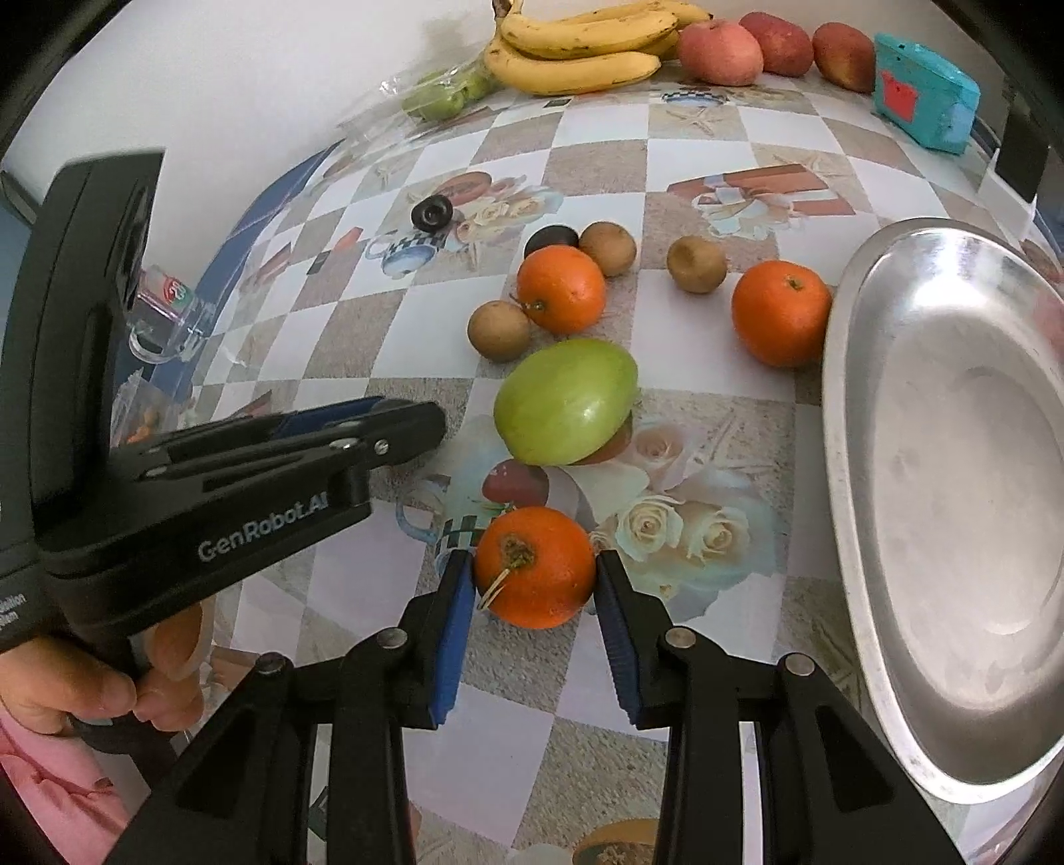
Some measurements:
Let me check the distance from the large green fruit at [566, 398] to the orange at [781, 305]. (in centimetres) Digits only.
7.9
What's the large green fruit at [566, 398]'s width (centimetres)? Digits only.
5.1
